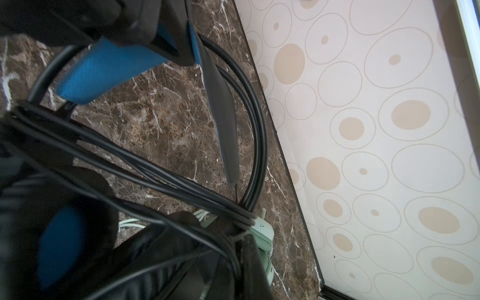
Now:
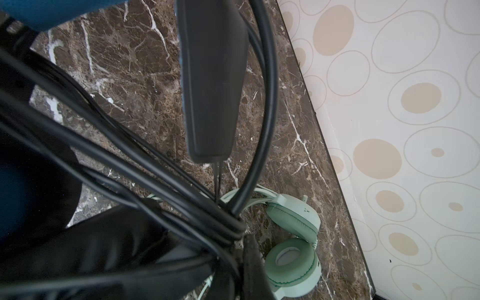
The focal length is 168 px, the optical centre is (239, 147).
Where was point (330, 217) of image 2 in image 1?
[287, 224]
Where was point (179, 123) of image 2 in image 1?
[146, 150]
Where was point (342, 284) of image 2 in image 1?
[296, 281]
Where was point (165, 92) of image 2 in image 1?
[132, 121]
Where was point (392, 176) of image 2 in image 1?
[334, 188]
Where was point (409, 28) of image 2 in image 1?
[343, 74]
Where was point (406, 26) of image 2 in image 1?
[341, 72]
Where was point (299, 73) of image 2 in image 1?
[262, 97]
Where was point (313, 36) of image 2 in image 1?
[274, 65]
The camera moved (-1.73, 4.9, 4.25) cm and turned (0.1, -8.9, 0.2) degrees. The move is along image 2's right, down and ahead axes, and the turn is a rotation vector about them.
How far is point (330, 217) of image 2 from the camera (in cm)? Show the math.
Same point in image 1: (287, 224)
Lens distortion: small, but non-square pixels can throw off triangulation
Estimated depth ≈ 46.4 cm
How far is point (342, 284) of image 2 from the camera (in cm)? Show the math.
Same point in image 1: (296, 281)
Lens distortion: small, but non-square pixels can throw off triangulation
Estimated depth ≈ 44.5 cm
